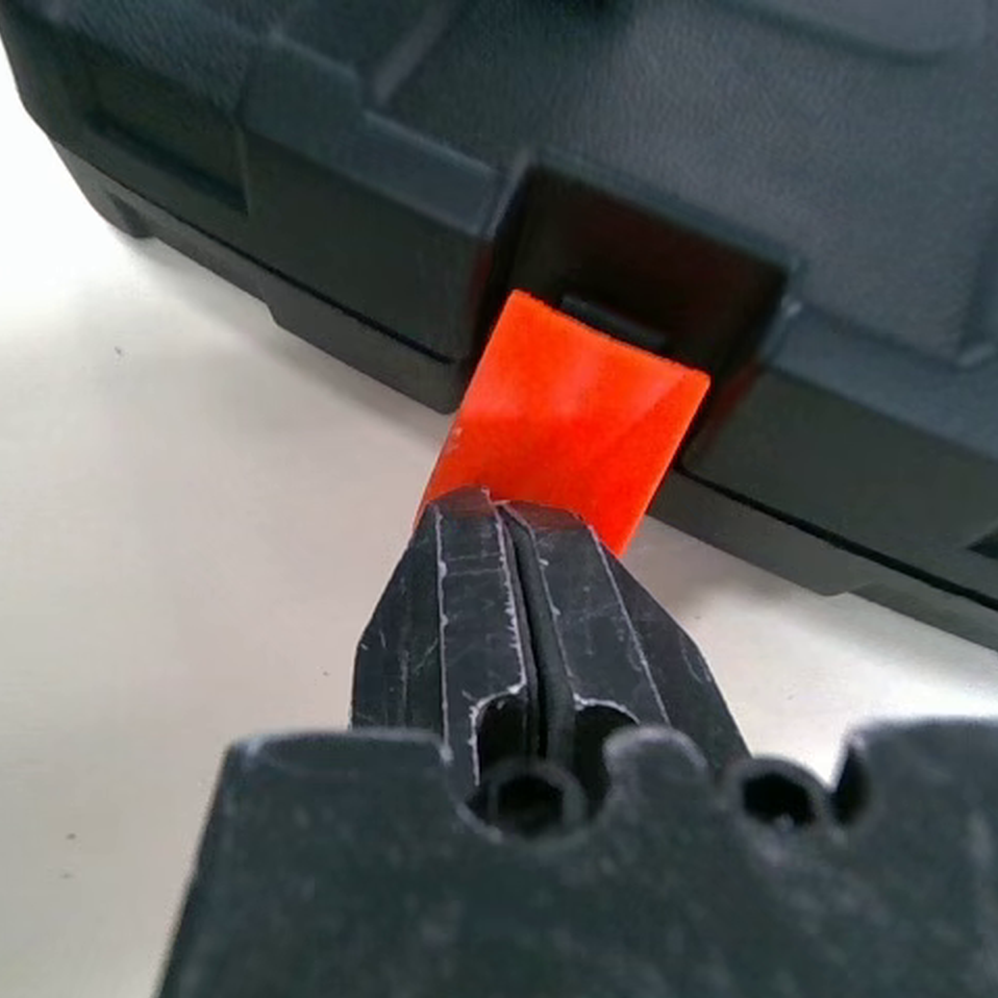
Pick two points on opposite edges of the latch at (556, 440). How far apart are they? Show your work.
Real size ≈ 2.6 cm
Opposite edges: (463, 399), (659, 486)
Size in pixels = √((659 - 463)² + (486 - 399)²) = 214 px
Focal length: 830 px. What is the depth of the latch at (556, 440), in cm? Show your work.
Depth = focal length × real size / size in pixels = 830 × 2.6 / 214 = 10.1 cm
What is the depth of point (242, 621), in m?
0.140
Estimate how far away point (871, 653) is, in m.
0.135
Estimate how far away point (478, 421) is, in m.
0.102
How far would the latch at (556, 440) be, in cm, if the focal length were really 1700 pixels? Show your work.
Depth = focal length × real size / size in pixels = 1700 × 2.6 / 214 = 20.7 cm
